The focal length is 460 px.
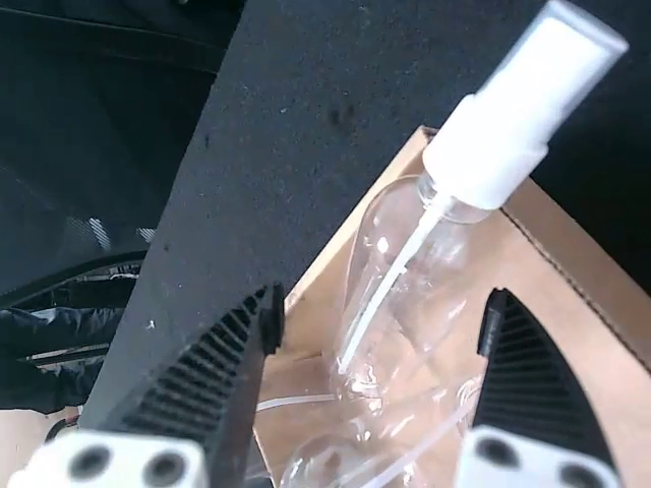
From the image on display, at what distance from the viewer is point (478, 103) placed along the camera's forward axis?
4.09 inches

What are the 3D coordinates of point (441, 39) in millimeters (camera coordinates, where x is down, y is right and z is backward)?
(-81, 50, -188)

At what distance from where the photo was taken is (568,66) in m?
0.09

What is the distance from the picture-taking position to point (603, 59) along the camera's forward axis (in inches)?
3.59

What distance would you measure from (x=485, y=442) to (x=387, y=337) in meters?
0.13

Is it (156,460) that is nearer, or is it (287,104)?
(156,460)

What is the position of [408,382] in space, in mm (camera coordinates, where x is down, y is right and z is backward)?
(63, 39, -203)

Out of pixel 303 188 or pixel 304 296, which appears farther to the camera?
pixel 303 188

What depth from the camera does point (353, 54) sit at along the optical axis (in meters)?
0.22

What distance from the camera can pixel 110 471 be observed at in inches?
2.88

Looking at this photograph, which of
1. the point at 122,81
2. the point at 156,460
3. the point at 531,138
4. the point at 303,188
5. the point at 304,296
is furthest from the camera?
the point at 122,81

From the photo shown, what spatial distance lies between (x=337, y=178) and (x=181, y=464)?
178 mm

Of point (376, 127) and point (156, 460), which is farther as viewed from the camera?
point (376, 127)

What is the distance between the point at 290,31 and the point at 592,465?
0.805 feet

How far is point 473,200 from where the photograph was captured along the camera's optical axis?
0.11 metres

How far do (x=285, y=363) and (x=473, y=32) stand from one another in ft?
0.56

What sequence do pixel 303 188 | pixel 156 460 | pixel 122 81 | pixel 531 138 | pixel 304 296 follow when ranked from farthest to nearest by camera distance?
pixel 122 81 > pixel 303 188 > pixel 304 296 > pixel 531 138 > pixel 156 460

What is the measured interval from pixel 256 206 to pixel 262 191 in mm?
12

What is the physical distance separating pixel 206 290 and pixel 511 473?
0.985 feet

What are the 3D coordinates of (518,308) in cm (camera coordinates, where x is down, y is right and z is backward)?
(1.7, 5.0, -11.6)

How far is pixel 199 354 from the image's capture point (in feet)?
0.34

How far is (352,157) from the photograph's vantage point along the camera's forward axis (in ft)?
0.75

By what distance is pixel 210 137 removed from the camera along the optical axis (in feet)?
1.08
